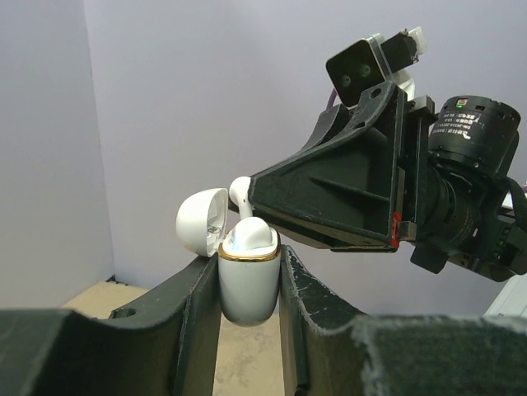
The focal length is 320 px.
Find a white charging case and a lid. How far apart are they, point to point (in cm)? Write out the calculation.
White charging case: at (246, 289), depth ≈ 10.8 cm
Lid: at (202, 221), depth ≈ 10.8 cm
Gap in the image plane ≈ 2.7 cm
Depth gap = 10.8 - 10.8 = 0.0 cm
Straight-line distance = √(gap in the image plane² + depth gap²) = √(2.7² + 0.0²) = 2.7 cm
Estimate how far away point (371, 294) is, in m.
0.696
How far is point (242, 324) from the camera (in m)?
0.114
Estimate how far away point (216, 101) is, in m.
0.669
